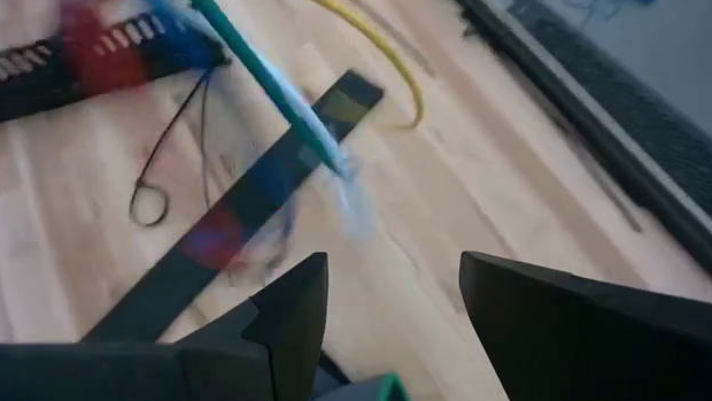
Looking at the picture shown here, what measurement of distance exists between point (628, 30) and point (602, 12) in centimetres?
13.2

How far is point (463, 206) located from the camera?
37.7cm

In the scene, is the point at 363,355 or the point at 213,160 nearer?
the point at 363,355

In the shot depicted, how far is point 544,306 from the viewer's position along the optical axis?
0.229 ft

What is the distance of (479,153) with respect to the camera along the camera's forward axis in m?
0.397

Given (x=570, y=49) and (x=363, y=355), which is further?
(x=570, y=49)

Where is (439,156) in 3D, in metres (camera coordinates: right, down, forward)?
(0.089, -0.046, 0.396)

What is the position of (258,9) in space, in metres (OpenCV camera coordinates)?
(-0.124, -0.244, 0.475)

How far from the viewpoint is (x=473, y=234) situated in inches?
14.42

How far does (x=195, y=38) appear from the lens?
44.2 centimetres

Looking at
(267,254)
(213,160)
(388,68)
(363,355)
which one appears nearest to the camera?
(363,355)

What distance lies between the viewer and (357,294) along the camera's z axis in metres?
0.349

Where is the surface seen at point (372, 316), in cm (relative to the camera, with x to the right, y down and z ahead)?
(1.5, 10.7, 34.2)

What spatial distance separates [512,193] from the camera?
0.380 metres

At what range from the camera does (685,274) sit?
34.8 cm

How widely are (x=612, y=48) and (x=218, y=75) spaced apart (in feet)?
5.448

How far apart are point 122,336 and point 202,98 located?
0.262 meters

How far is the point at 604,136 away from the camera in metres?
0.386

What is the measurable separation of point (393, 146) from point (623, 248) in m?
0.248

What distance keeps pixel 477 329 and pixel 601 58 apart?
2.924 ft

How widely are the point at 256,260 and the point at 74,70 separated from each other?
0.323m

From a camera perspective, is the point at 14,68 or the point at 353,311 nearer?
the point at 353,311

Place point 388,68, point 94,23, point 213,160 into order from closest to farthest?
point 213,160 < point 388,68 < point 94,23
